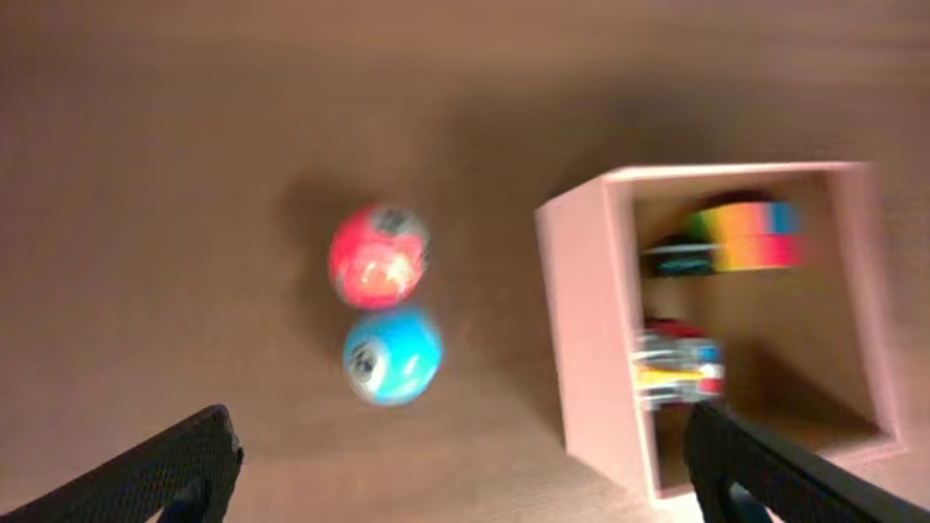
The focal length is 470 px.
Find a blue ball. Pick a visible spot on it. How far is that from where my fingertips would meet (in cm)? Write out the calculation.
Where the fingertips would meet: pixel (461, 429), depth ≈ 9.5 cm
Blue ball: pixel (393, 353), depth ≈ 27.0 cm
Forward = object depth - fingertip depth = 27.0 - 9.5 = 17.5 cm
Right of the fingertips ≈ -4.1 cm
Down from the fingertips ≈ 1.9 cm
Distance = √(forward² + right² + down²) = √(17.5² + (-4.1)² + 1.9²) = 18.1 cm
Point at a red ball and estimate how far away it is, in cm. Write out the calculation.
Pixel: (379, 246)
Edges: (369, 309), (386, 207)
Apparent size = √((386 - 369)² + (309 - 207)²) = 103 px
True size ≈ 6.3 cm
Distance from the camera = focal length · true size / apparent size = 470 · 6.3 / 103 = 28.7 cm
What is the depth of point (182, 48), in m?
0.311
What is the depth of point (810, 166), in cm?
30.6
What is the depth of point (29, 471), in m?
0.268
